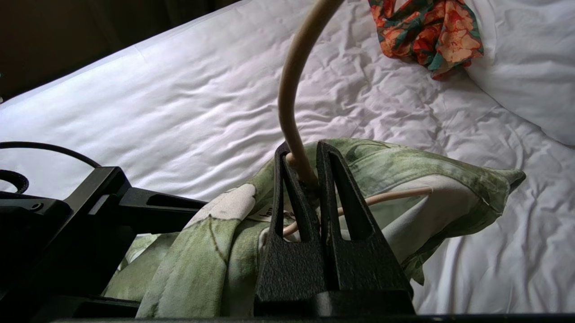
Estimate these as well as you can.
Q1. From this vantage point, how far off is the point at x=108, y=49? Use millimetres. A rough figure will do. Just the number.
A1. 1352

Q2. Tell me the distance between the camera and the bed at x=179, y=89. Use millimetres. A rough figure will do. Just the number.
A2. 662

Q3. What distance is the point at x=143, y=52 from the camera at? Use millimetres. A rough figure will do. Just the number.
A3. 699

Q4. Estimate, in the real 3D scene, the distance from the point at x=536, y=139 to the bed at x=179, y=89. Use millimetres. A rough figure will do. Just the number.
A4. 855

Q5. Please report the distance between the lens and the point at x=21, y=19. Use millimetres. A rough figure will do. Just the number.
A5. 1064

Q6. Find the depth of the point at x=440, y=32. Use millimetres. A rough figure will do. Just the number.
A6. 712

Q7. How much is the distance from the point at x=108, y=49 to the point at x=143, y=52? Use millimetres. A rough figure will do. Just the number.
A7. 862

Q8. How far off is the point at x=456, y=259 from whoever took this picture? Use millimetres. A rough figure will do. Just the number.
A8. 545

